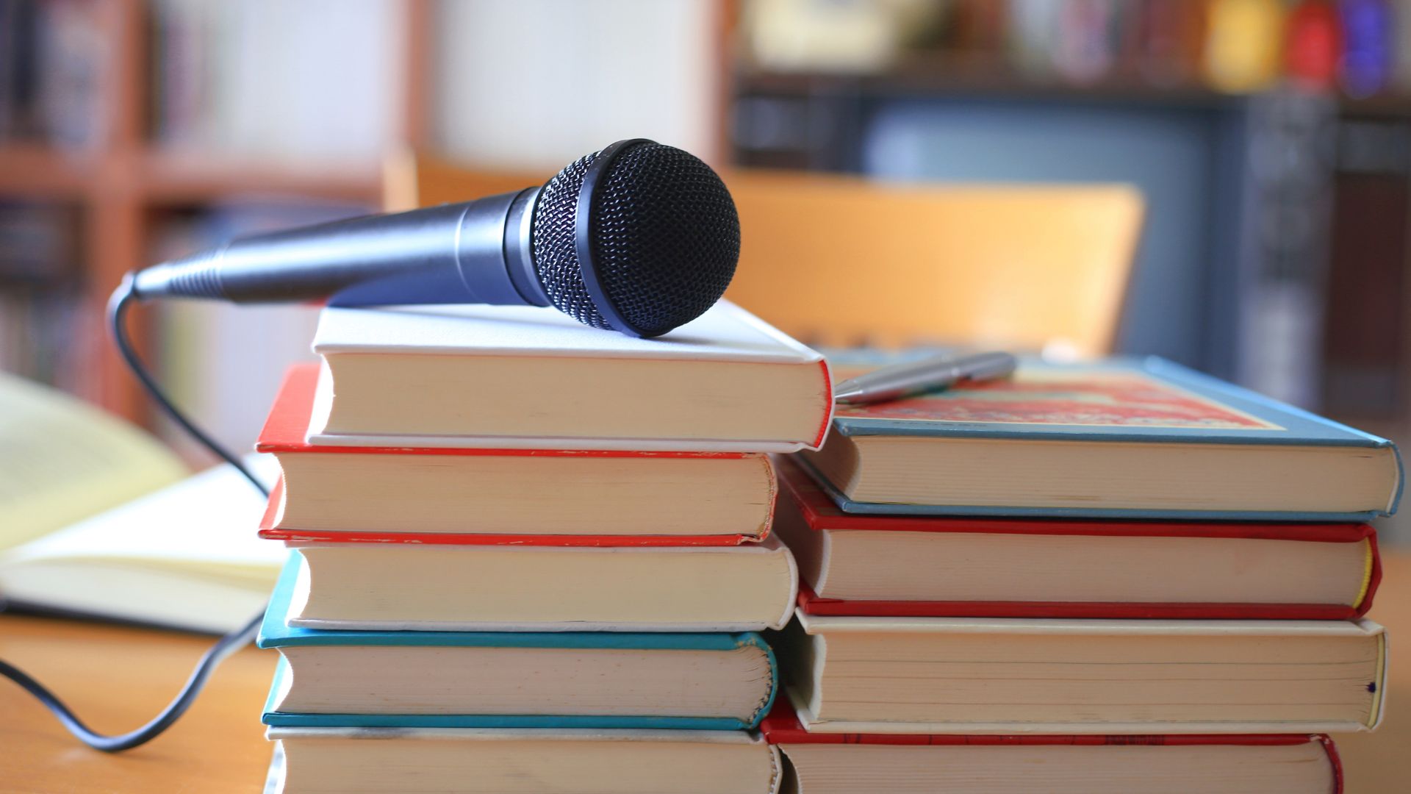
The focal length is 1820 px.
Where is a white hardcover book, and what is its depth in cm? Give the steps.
Location: (1081, 677)
Edges: (785, 673), (1381, 677)
Size in pixels = sqrt((1381 - 785)**2 + (677 - 673)**2) = 596 px
Actual size ~ 15.2 cm
Distance from the camera = focal length * actual size / size in pixels = 1820 * 15.2 / 596 = 46.4 cm
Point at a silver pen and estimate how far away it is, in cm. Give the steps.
Location: (921, 376)
Edges: (833, 395), (1016, 359)
Size in pixels = sqrt((1016 - 833)**2 + (395 - 359)**2) = 187 px
Actual size ~ 5.3 cm
Distance from the camera = focal length * actual size / size in pixels = 1820 * 5.3 / 187 = 51.6 cm
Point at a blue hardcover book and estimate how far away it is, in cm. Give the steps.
Location: (1104, 451)
Edges: (803, 455), (1400, 459)
Size in pixels = sqrt((1400 - 803)**2 + (459 - 455)**2) = 597 px
Actual size ~ 15.1 cm
Distance from the camera = focal length * actual size / size in pixels = 1820 * 15.1 / 597 = 46.0 cm
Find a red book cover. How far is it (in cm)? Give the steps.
Location: (1295, 531)
Edges: (809, 527), (1380, 578)
Size in pixels = sqrt((1380 - 809)**2 + (578 - 527)**2) = 573 px
Actual size ~ 14.5 cm
Distance from the camera = focal length * actual size / size in pixels = 1820 * 14.5 / 573 = 46.1 cm
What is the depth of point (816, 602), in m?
0.456
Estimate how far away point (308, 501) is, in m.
0.439
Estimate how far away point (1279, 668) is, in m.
0.469
